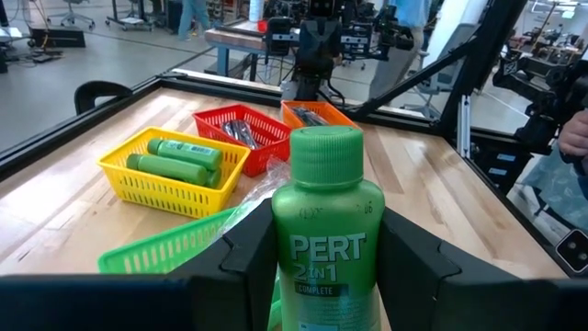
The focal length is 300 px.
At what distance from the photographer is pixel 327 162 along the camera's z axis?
0.086m

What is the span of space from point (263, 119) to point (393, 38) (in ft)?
4.503

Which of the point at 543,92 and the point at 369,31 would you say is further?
the point at 543,92

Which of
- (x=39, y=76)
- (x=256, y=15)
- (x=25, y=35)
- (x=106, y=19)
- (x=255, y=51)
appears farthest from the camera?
(x=106, y=19)

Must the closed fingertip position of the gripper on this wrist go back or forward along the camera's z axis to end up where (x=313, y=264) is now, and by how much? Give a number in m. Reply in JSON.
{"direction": "back", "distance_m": 0.021}

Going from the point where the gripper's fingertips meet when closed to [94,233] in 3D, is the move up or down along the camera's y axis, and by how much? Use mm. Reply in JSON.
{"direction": "down", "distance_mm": 51}

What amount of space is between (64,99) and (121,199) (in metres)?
2.532

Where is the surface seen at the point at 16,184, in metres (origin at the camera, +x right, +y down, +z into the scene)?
(-0.340, 0.020, 0.359)

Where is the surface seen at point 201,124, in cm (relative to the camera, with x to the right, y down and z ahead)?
(-15.0, -6.9, 47.3)

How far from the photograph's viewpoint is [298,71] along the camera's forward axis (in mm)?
701

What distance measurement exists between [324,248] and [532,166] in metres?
3.055

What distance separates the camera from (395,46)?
1568 mm

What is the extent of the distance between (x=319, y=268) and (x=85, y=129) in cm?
54.6

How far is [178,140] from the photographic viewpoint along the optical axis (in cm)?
41.3

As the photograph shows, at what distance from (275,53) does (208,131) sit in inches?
7.98

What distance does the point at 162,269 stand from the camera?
261mm

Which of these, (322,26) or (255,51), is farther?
(255,51)

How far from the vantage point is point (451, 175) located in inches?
22.62

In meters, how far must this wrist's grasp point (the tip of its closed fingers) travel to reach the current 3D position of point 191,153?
0.312

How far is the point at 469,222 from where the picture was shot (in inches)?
17.64

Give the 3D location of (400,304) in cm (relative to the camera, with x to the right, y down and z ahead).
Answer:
(2.7, 3.5, 7.5)

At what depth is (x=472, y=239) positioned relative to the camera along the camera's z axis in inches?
16.20

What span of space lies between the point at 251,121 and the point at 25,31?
12.865 feet

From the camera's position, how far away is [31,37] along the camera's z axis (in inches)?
120.80

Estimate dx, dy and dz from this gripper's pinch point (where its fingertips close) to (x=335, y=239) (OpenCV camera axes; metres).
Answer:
(0.001, 0.002, -0.024)

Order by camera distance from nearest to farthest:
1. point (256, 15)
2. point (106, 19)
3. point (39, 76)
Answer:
point (256, 15) → point (39, 76) → point (106, 19)

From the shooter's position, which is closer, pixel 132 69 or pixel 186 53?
pixel 132 69
